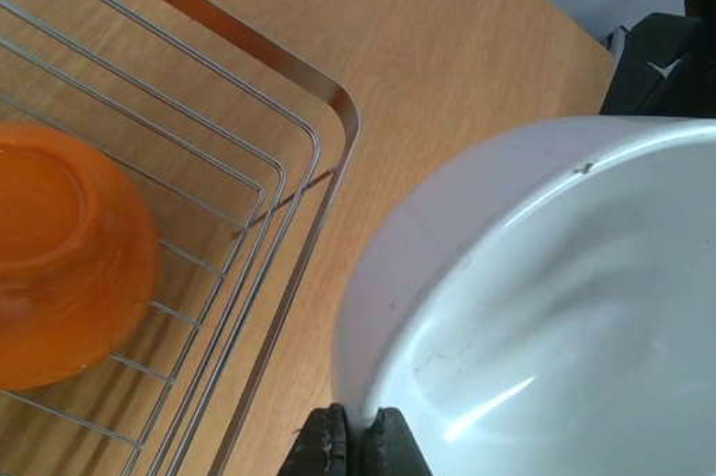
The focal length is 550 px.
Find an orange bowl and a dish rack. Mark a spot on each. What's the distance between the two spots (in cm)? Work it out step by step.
Orange bowl: at (35, 237), depth ≈ 19.7 cm
Dish rack: at (43, 24), depth ≈ 31.4 cm
Gap across the image ≈ 14.1 cm
Depth gap = 31.4 − 19.7 = 11.7 cm
Straight-line distance = √(gap across the image² + depth gap²) = √(14.1² + 11.7²) = 18.3 cm
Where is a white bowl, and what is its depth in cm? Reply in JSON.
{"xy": [560, 306], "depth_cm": 14.0}
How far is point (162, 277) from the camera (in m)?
0.29
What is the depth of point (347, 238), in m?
0.36
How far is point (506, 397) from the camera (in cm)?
14.5
